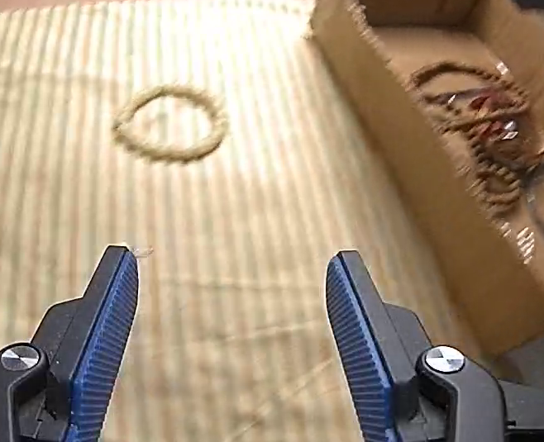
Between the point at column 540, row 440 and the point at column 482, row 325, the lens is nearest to the point at column 540, row 440.
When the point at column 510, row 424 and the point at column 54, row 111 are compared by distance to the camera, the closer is the point at column 510, row 424.
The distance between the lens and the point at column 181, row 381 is 20.7 cm.
